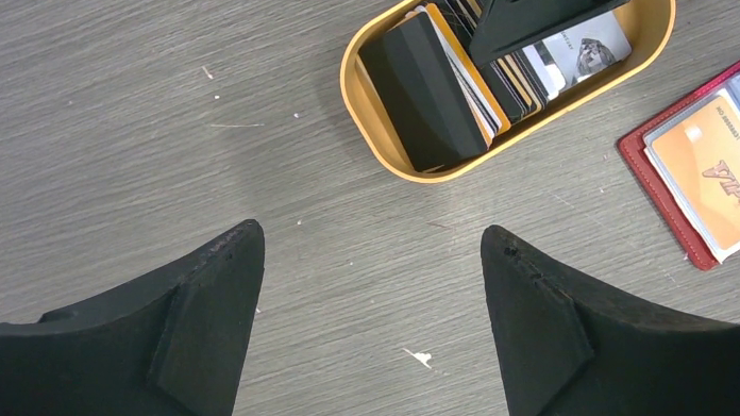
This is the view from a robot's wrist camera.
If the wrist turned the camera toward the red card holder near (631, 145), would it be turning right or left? right
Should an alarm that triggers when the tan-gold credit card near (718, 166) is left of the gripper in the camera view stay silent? yes
